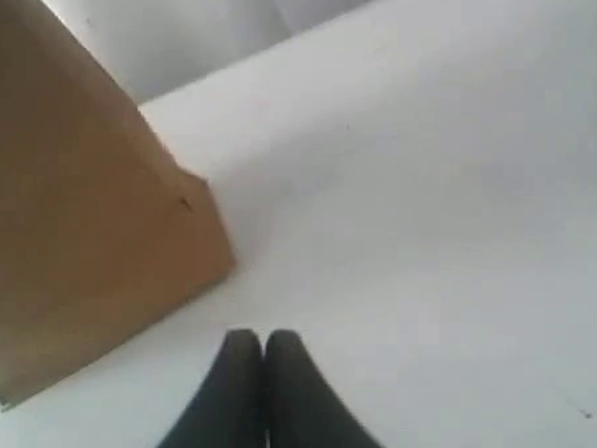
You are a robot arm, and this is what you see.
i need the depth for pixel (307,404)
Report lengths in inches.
It's 3.6 inches away.
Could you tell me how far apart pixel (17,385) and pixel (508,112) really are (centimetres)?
About 41.7 centimetres.
